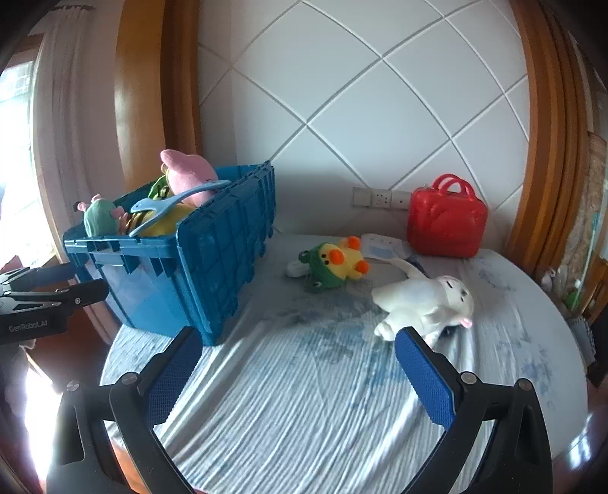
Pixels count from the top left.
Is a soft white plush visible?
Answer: yes
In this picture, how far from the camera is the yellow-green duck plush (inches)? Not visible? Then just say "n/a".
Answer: 24.5
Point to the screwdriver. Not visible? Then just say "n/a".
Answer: n/a
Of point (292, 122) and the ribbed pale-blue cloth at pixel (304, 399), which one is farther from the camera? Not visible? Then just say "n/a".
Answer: point (292, 122)
